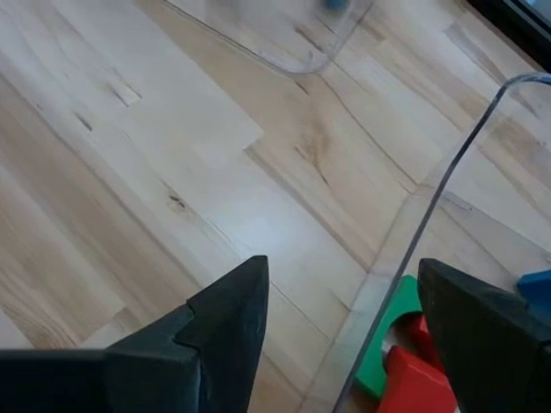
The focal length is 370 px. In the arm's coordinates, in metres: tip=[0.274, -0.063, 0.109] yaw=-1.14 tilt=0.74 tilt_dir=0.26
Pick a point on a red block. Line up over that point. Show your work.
Red block: at (417, 394)
Spot straight below the gripper: (301, 310)
Offset right in the picture ≈ 0.050 m
Offset up in the picture ≈ -0.040 m
Picture right, in the arm's axes = (cos(yaw), sin(yaw)) = (cos(-1.14), sin(-1.14)) = (0.418, -0.909)
Picture up, in the arm's axes = (-sin(yaw), cos(yaw)) = (0.909, 0.418)
Move = offset right × picture right + offset up × picture up = 0.050 × (0.418, -0.909) + (-0.040) × (0.909, 0.418) = (-0.015, -0.062) m
Target = tip + move = (0.274, -0.063) + (-0.015, -0.062) = (0.259, -0.125) m
Length of the move = √((-0.015)² + (-0.062)²) = 0.064 m
Lined up already (within 0.02 m)? 0.064 ≥ 0.02, so no
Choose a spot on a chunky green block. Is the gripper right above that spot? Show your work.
Chunky green block: at (404, 304)
Spot straight below the gripper: (301, 310)
Offset right in the picture ≈ 0.051 m
Offset up in the picture ≈ 0.002 m
Picture right, in the arm's axes = (cos(yaw), sin(yaw)) = (cos(-1.14), sin(-1.14)) = (0.418, -0.909)
Picture up, in the arm's axes = (-sin(yaw), cos(yaw)) = (0.909, 0.418)
Move = offset right × picture right + offset up × picture up = 0.051 × (0.418, -0.909) + 0.002 × (0.909, 0.418) = (0.023, -0.046) m
Target = tip + move = (0.274, -0.063) + (0.023, -0.046) = (0.297, -0.109) m
Length of the move = √(0.023² + (-0.046)²) = 0.051 m
Lined up (within 0.02 m)? 0.051 ≥ 0.02, so no
